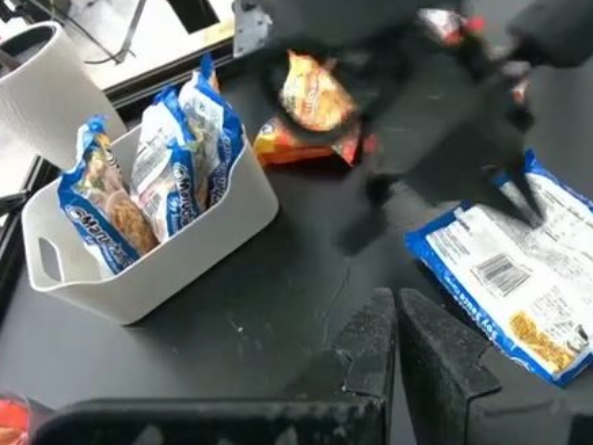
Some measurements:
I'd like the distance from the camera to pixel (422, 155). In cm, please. 18.0 centimetres or so.
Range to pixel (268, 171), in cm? 45.0 centimetres or so.
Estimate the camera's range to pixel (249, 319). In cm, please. That's 35.0 centimetres.
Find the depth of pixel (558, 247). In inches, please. I'd say 10.1 inches.
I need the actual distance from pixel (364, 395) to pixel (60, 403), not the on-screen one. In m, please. About 0.395 metres.
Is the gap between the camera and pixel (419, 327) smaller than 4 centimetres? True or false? False
